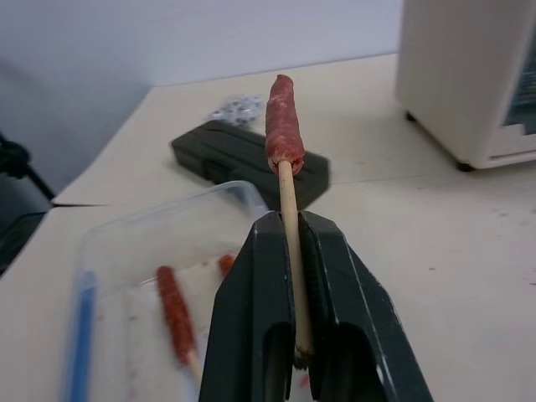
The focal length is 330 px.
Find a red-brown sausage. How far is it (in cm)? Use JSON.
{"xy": [283, 123], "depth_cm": 13.9}
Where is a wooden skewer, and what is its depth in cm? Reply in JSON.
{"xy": [290, 201], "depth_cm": 9.9}
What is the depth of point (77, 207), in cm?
43.0
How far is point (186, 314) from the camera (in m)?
0.255
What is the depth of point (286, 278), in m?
0.065
